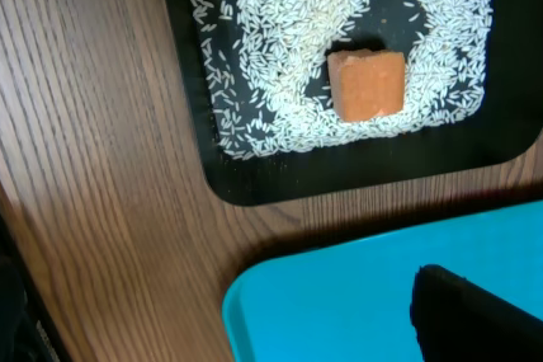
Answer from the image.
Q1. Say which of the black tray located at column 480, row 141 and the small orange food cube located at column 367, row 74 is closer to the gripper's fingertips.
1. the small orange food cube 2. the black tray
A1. 1. the small orange food cube

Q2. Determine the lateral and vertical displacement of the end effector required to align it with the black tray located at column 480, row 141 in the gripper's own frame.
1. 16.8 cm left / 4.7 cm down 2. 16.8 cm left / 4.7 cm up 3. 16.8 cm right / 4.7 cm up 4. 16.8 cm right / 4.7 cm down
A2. 4. 16.8 cm right / 4.7 cm down

